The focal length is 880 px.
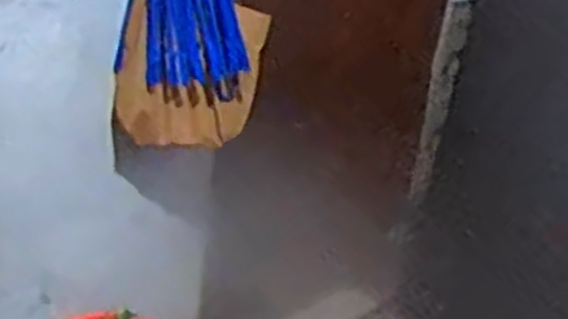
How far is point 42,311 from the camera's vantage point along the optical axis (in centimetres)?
178.3

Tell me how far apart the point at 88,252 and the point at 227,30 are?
55.1cm

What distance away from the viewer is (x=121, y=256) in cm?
190.8

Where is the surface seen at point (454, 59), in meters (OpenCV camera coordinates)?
(0.520, -0.308, 2.740)

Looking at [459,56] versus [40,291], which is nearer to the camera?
[40,291]

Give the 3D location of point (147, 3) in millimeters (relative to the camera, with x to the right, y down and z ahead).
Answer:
(-262, -299, 1669)

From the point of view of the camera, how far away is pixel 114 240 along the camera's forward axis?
6.218 ft

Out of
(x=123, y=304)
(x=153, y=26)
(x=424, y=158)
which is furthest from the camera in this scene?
(x=424, y=158)

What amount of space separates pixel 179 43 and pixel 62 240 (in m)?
0.473

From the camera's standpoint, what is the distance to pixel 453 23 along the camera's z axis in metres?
2.690

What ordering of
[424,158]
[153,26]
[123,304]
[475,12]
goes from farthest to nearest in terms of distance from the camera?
[424,158], [475,12], [123,304], [153,26]

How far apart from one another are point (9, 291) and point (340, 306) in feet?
4.420

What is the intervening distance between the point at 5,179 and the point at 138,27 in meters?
0.377

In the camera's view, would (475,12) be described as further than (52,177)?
Yes

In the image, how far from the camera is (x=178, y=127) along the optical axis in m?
1.774

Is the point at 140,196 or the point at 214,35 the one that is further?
the point at 140,196

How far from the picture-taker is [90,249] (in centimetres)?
184.0

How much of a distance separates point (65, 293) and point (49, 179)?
0.879 ft

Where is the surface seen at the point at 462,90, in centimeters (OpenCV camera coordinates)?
(54.4, -21.3, 274.6)

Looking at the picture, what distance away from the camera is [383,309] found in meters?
2.925

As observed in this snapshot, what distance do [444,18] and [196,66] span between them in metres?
1.201

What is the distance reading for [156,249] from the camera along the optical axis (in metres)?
2.017

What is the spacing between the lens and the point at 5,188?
1622 millimetres
